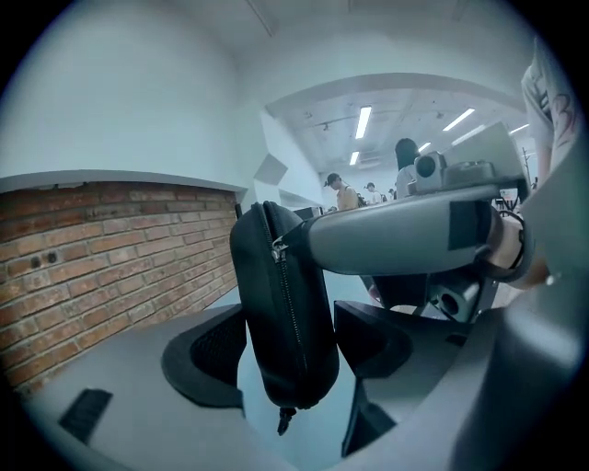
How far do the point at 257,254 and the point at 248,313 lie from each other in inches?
1.85

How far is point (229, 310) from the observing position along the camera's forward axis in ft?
0.296

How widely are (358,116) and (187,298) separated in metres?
3.148

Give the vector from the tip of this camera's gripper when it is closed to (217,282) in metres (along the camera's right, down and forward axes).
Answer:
(-0.437, 0.221, 0.615)

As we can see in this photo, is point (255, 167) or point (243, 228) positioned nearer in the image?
point (243, 228)

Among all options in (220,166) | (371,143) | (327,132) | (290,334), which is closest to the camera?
(290,334)

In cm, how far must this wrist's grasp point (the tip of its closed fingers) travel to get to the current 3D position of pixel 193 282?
71.0

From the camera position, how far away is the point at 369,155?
3209mm

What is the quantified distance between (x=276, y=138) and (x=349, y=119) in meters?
1.870

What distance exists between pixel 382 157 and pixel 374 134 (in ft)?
3.605

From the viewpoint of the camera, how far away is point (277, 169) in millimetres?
1061

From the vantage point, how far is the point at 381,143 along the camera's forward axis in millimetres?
2647

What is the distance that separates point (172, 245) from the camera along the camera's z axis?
514mm

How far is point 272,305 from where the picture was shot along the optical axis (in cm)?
8.6

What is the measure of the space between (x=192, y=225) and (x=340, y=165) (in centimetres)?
394.3

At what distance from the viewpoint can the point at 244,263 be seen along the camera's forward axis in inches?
3.86

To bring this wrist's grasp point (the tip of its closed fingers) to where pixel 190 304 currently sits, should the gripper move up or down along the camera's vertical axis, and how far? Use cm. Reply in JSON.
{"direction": "down", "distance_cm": 28.1}

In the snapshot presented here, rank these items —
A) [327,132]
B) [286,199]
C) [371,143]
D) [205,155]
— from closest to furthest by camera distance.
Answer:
[205,155]
[286,199]
[327,132]
[371,143]

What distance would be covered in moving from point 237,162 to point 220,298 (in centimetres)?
88.6

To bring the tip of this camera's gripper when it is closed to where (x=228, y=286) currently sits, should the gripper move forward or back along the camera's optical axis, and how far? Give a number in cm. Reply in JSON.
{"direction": "forward", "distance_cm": 68.6}

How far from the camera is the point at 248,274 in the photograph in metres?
0.096

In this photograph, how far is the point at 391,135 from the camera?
2.322 metres

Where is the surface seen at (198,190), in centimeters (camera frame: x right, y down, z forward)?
(-51.8, -24.9, 66.7)

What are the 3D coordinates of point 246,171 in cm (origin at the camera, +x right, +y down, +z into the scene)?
(-32.0, -45.1, 89.9)

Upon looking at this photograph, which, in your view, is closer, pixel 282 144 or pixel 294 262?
pixel 294 262

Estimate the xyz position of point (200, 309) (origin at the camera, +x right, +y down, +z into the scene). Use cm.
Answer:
(-46.7, 37.8, 58.4)
